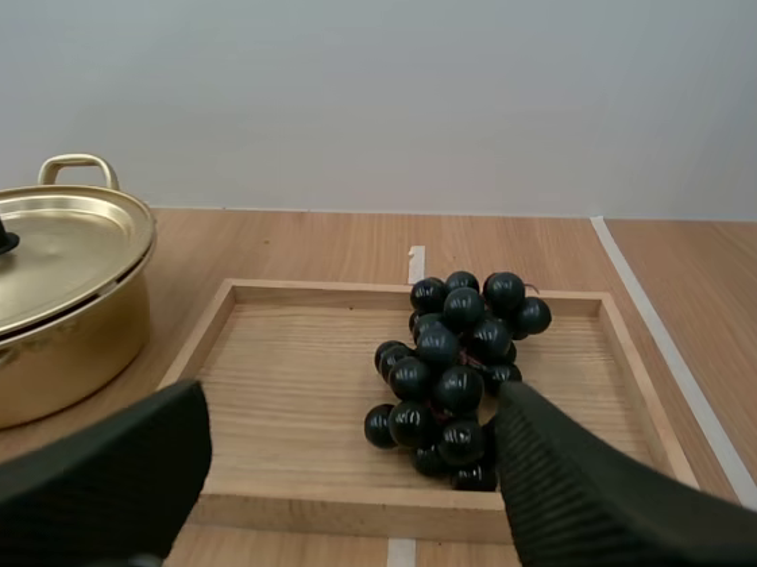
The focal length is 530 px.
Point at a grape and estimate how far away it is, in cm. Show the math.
Pixel: (452, 371)
Edges: (449, 410), (470, 368)
Size in pixels = sqrt((470 - 449)**2 + (410 - 368)**2) = 47 px
Real size ~ 2.1 cm
Depth = focal length * real size / size in pixels = 530 * 2.1 / 47 = 23.7 cm
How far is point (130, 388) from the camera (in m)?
0.30
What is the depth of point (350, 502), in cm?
21.9
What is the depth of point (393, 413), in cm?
23.2
